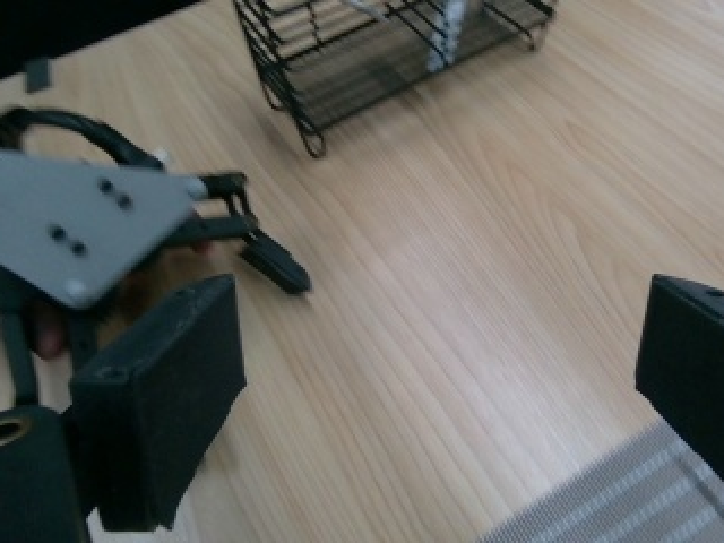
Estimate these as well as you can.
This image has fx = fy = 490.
What's the depth of the surface at 709,136 in this frame?
1) 17.1 in 2) 11.7 in 3) 25.1 in
2)

Estimate the camera's range to the surface at 297,403.
1) 21.0 in 2) 45.8 in 3) 9.7 in
3)

Distance from camera: which is greater, the surface at 265,148 or the surface at 252,428?
1) the surface at 252,428 2) the surface at 265,148
2)

dist the surface at 270,200 to the surface at 265,148?
1) 1.2 in 2) 5.0 in 3) 2.0 in 4) 3.1 in
3)

Please tell me the depth of the surface at 270,200 as seen from the camera.
1) 12.7 in 2) 6.6 in
1)

Camera distance of the surface at 464,240?
1) 11.1 in 2) 5.1 in
1)

